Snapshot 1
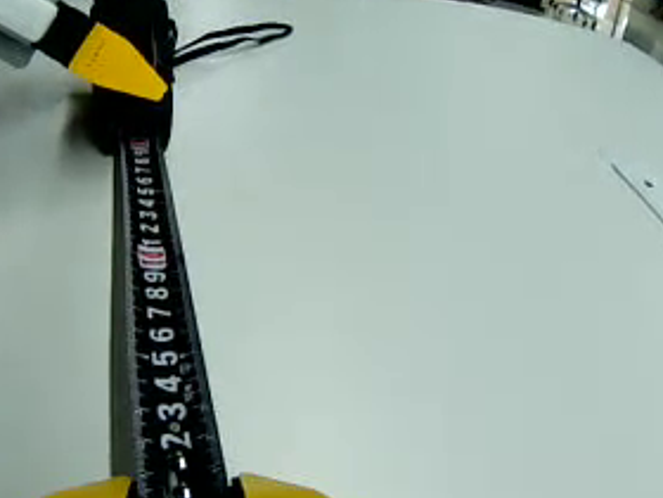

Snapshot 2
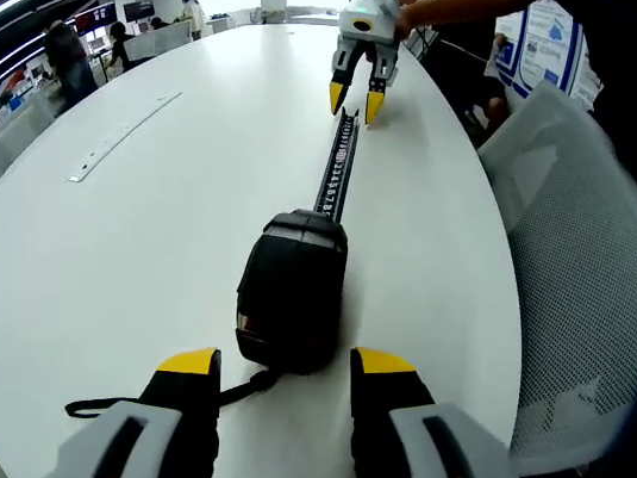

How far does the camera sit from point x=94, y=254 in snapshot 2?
182 mm

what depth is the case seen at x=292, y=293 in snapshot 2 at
97 mm

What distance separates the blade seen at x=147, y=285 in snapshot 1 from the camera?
162 mm

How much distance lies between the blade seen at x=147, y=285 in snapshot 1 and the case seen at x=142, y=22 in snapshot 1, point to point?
149 mm

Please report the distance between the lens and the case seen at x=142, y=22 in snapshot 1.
227 mm

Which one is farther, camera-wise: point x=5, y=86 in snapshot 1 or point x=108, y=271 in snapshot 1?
point x=5, y=86 in snapshot 1

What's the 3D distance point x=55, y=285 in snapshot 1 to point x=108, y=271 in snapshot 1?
23 mm

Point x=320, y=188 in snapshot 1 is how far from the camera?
262 mm

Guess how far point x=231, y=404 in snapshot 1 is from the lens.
162 mm

